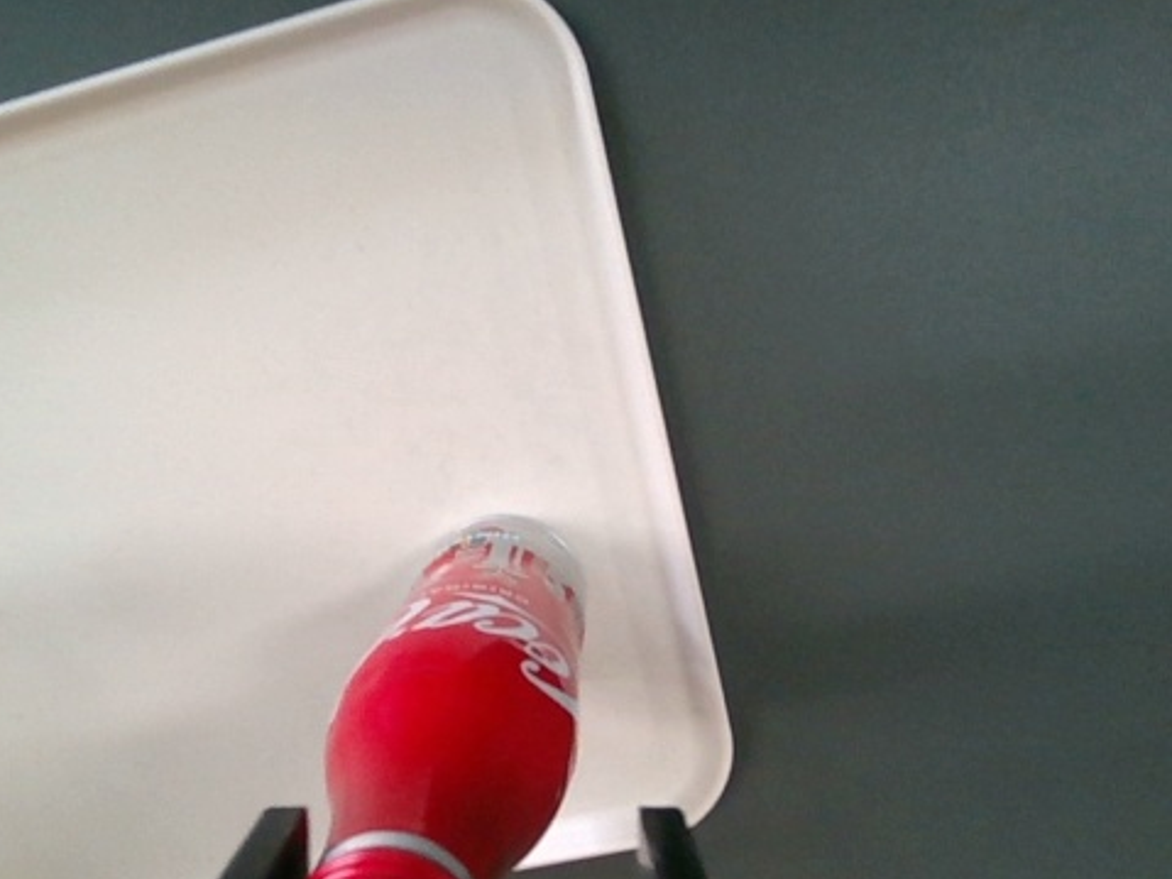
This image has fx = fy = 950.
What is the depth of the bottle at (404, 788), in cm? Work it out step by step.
Real span ≈ 3.9 cm
Edge pixels: (327, 755), (534, 844)
Span in pixels = √((534 - 327)² + (844 - 755)²) = 225 px
Distance = focal length × real span / span in pixels = 950 × 3.9 / 225 = 16.5 cm
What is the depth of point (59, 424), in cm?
28.9
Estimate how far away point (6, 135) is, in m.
0.272
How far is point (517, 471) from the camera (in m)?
0.286
